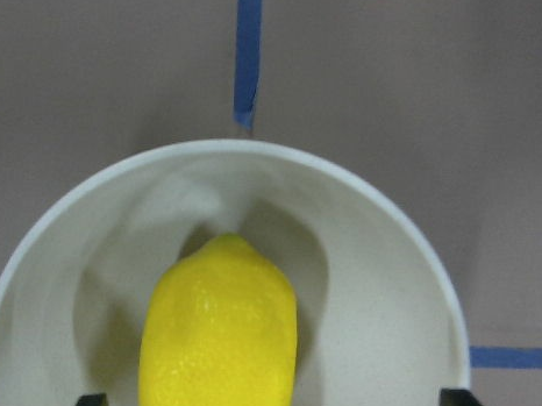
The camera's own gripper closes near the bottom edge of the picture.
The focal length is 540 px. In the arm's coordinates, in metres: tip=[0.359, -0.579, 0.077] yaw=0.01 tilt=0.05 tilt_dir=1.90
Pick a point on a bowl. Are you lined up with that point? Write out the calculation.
Bowl: at (382, 330)
Going straight down, the gripper lands at: (266, 376)
Gap right in the picture ≈ 0.045 m
Gap up in the picture ≈ 0.008 m
Picture right, in the arm's axes = (cos(yaw), sin(yaw)) = (cos(0.01), sin(0.01)) = (1.000, 0.010)
Picture up, in the arm's axes = (-sin(yaw), cos(yaw)) = (-0.010, 1.000)
Move = gap right × picture right + gap up × picture up = 0.045 × (1.000, 0.010) + 0.008 × (-0.010, 1.000) = (0.045, 0.008) m
Goal = tip + move = (0.359, -0.579) + (0.045, 0.008) = (0.404, -0.571) m
Distance to move = √(0.045² + 0.008²) = 0.046 m
Lined up (within 0.02 m)? 0.046 ≥ 0.02, so no
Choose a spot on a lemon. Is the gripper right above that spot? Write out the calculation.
Lemon: at (216, 377)
Going straight down, the gripper lands at: (266, 376)
Gap right in the picture ≈ -0.016 m
Gap up in the picture ≈ 0.001 m
Picture right, in the arm's axes = (cos(yaw), sin(yaw)) = (cos(0.01), sin(0.01)) = (1.000, 0.010)
Picture up, in the arm's axes = (-sin(yaw), cos(yaw)) = (-0.010, 1.000)
Move = gap right × picture right + gap up × picture up = -0.016 × (1.000, 0.010) + 0.001 × (-0.010, 1.000) = (-0.016, 0.001) m
Goal = tip + move = (0.359, -0.579) + (-0.016, 0.001) = (0.343, -0.578) m
Distance to move = √((-0.016)² + 0.001²) = 0.016 m
Lined up (within 0.02 m)? 0.016 < 0.02, so yes
